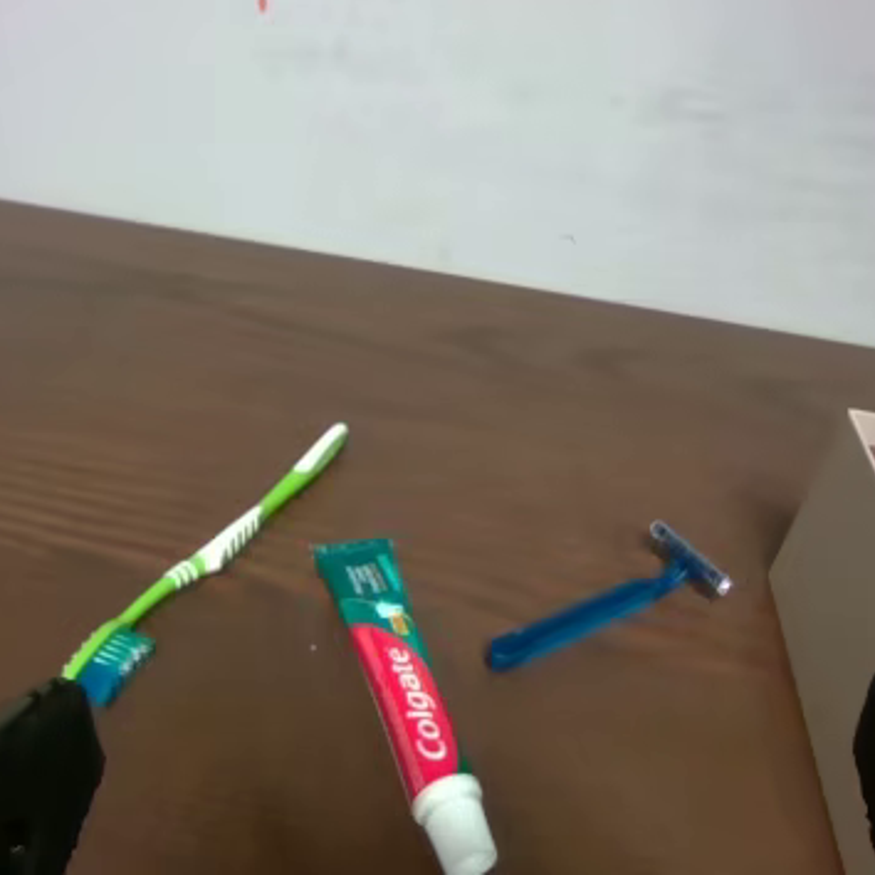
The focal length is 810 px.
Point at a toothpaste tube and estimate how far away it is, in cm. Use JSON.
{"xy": [357, 564], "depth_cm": 32.4}
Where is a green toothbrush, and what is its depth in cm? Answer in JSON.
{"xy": [114, 651], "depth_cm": 27.7}
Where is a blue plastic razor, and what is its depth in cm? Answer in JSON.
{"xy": [554, 631], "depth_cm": 31.6}
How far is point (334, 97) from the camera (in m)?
0.547
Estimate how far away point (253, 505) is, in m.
0.363
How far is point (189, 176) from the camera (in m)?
0.590
